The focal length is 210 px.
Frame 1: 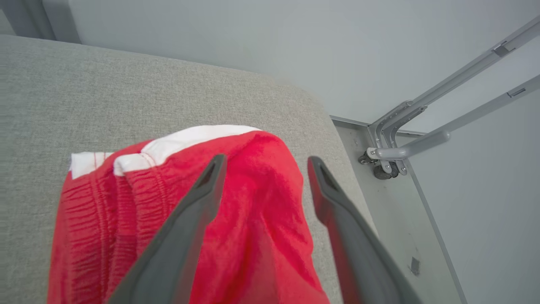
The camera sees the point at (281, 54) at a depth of 0.531m.
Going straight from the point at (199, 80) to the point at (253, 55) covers 0.345m.
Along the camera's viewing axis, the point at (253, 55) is 0.519m out.
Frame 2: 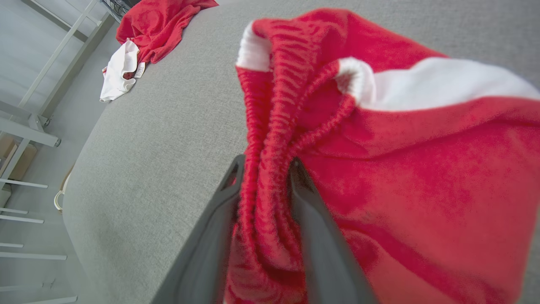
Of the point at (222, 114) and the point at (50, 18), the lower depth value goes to the point at (222, 114).
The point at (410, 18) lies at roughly 0.171m from the camera.
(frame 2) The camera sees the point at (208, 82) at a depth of 0.262m.
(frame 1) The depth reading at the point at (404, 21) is 0.479m.
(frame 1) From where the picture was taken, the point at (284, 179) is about 0.149m away.
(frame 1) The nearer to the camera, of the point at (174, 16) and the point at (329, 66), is the point at (174, 16).
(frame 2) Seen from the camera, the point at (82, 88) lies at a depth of 2.343m.
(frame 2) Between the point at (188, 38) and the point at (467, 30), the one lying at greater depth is the point at (188, 38).
